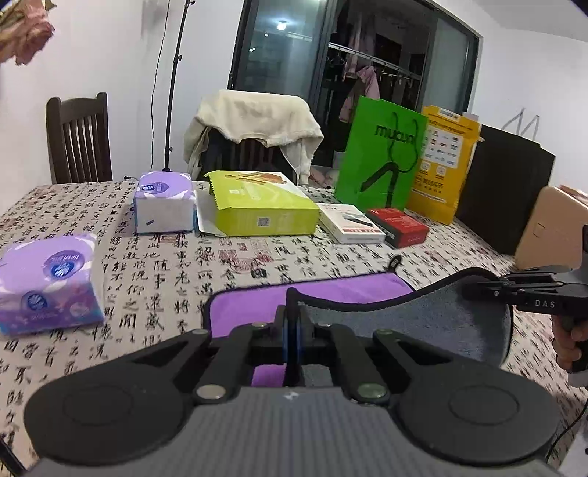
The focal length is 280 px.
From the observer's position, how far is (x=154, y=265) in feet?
1.096

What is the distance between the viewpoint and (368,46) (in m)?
2.627

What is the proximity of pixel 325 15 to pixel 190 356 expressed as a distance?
233.2 cm

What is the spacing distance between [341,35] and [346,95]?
80.4 centimetres

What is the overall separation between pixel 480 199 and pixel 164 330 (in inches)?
33.75

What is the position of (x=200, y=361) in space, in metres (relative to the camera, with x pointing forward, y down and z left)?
(0.077, 0.037, 0.029)

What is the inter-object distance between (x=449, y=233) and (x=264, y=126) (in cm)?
102.3

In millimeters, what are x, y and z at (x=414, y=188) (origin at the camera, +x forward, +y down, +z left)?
(707, -157, -343)

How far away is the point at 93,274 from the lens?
219 millimetres

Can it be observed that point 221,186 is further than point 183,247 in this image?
Yes

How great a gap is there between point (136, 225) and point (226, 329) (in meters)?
0.240

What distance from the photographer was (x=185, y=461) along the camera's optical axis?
0.116 feet

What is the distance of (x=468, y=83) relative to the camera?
2084 millimetres

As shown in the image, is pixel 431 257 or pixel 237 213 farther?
pixel 431 257

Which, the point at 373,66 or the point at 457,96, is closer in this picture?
the point at 457,96

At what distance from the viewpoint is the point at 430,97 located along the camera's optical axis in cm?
213.7

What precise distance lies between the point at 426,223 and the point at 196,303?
617 mm

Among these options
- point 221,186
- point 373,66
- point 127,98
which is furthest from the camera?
point 373,66

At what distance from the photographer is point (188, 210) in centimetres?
40.1

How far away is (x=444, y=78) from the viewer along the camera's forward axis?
81.17 inches

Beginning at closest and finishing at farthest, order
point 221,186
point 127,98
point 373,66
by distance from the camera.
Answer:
1. point 221,186
2. point 127,98
3. point 373,66

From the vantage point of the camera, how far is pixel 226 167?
4.372 feet

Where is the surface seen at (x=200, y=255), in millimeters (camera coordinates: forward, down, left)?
(373, 16, 129)
